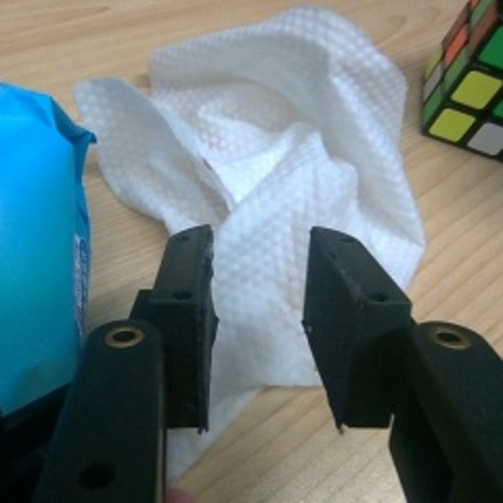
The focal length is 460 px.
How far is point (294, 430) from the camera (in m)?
0.13
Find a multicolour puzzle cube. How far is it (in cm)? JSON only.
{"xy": [474, 118], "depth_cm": 19.8}
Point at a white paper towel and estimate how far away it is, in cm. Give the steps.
Pixel: (252, 151)
Edges: (226, 33), (314, 384)
Span in the image = √((314 − 226)² + (384 − 33)²) = 362 px
Actual span ≈ 12.3 cm
Depth = focal length × actual span ÷ span in the image = 460 × 12.3 ÷ 362 = 15.6 cm
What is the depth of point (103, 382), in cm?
6.1
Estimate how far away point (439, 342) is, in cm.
6.8
